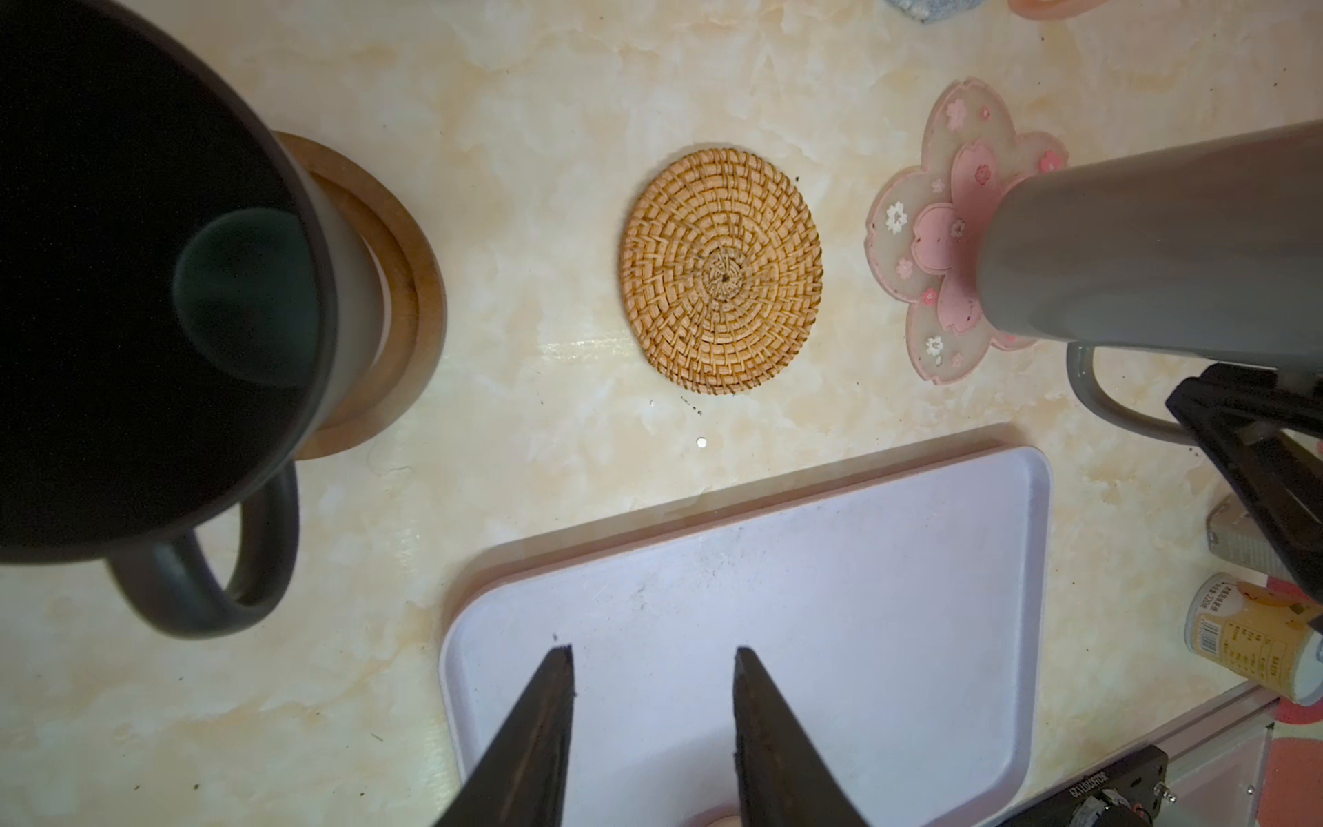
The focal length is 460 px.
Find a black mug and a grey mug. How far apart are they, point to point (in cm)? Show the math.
Black mug: pixel (143, 287), depth ≈ 14.4 cm
Grey mug: pixel (1146, 243), depth ≈ 17.9 cm
Gap across the image ≈ 35.1 cm
Depth gap = 17.9 - 14.4 = 3.5 cm
Distance = sqrt(gap across the image^2 + depth gap^2) = sqrt(35.1^2 + 3.5^2) = 35.3 cm
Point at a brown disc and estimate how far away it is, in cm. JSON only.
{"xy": [412, 300], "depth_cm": 18.1}
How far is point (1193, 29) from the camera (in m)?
0.302
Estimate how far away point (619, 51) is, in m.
0.199
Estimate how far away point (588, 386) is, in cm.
21.7
